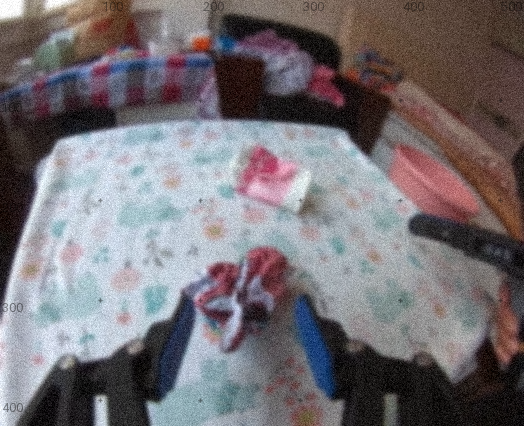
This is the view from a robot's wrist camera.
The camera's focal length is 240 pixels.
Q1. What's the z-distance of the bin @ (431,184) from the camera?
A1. 33.0 centimeters.

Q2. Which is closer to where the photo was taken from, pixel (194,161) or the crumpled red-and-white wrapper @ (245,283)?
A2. The crumpled red-and-white wrapper @ (245,283).

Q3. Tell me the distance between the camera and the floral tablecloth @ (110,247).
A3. 17.5 centimeters.

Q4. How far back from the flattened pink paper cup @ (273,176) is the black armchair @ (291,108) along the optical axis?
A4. 77.6 centimeters.

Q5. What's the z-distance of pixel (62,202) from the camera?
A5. 19.8 centimeters.

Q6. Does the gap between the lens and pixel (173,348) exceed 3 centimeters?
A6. Yes.

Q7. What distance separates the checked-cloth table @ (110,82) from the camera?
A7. 71.7 centimeters.

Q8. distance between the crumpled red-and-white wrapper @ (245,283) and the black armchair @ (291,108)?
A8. 103.7 centimeters.

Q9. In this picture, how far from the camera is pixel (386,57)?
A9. 142.9 centimeters.

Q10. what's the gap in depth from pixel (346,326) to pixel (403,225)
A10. 12.4 centimeters.

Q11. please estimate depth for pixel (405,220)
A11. 30.1 centimeters.

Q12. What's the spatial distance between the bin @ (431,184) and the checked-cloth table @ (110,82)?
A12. 104.9 centimeters.

